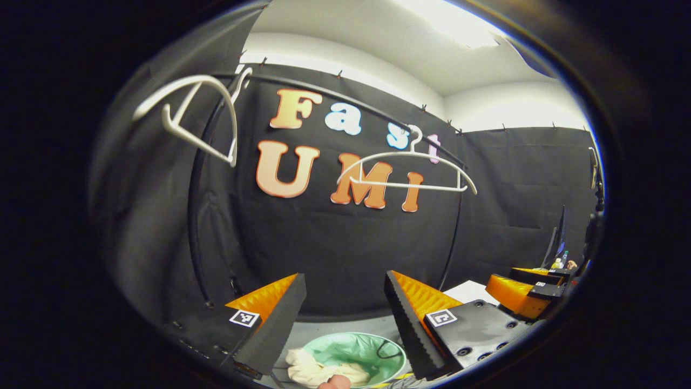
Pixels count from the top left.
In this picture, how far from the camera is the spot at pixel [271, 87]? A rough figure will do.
781 mm
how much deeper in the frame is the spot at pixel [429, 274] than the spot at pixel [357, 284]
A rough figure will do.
189 mm
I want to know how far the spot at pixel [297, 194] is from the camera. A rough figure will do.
894 mm
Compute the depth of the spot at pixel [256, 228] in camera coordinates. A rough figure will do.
853 mm
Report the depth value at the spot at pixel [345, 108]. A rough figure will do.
944 mm
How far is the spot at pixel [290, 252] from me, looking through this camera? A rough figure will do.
906 mm
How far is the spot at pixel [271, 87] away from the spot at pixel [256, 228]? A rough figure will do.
957 mm
